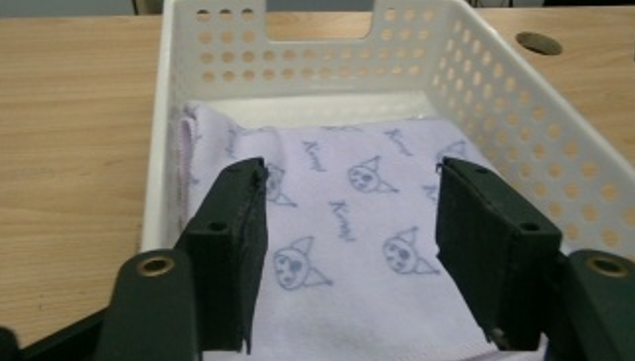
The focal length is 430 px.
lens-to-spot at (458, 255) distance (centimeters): 9.5
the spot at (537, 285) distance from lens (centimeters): 7.6
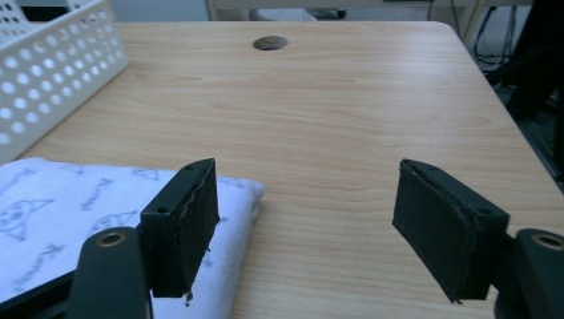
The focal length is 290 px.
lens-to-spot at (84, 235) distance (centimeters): 16.4
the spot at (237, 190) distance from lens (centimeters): 17.6
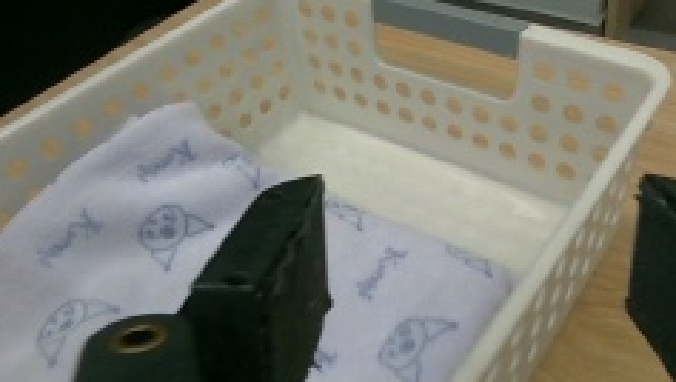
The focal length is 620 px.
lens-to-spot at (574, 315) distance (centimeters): 23.8
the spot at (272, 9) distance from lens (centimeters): 32.7
